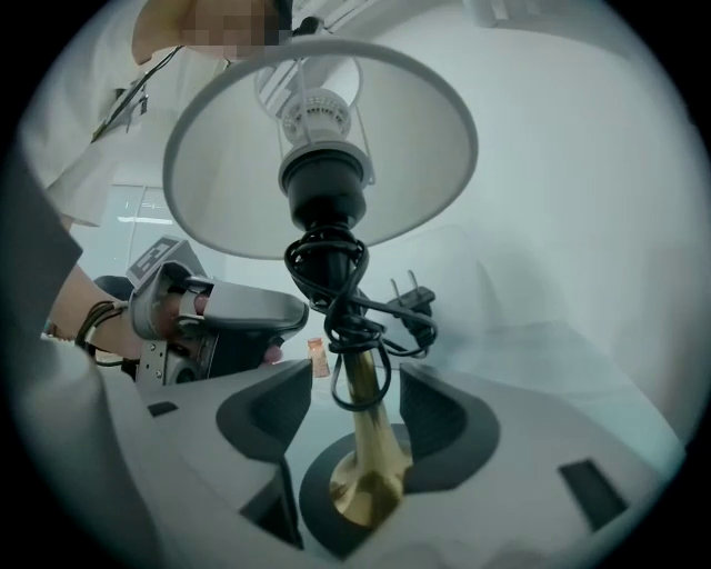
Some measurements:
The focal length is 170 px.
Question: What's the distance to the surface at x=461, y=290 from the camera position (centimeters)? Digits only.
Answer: 42.7

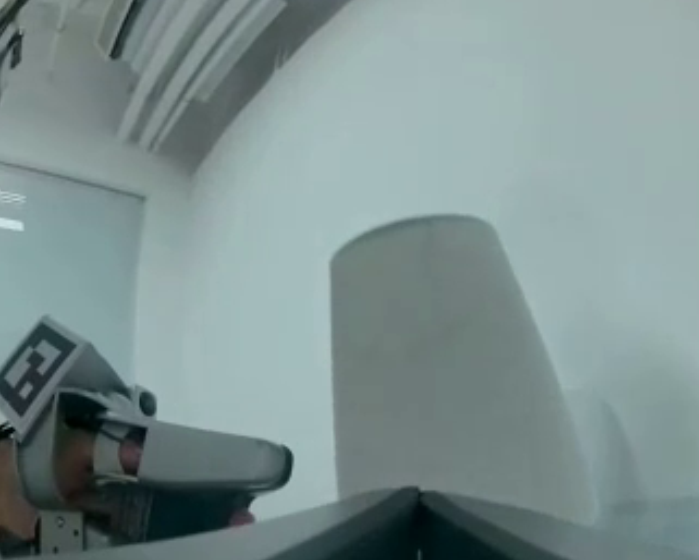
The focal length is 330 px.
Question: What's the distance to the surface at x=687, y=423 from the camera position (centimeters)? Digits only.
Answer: 31.9

